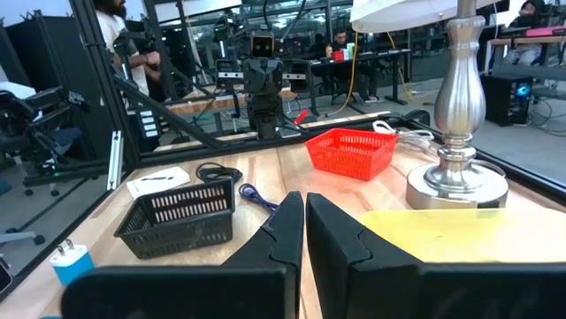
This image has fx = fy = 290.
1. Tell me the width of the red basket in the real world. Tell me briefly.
About 158mm.
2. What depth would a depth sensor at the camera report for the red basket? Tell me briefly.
518mm or so.
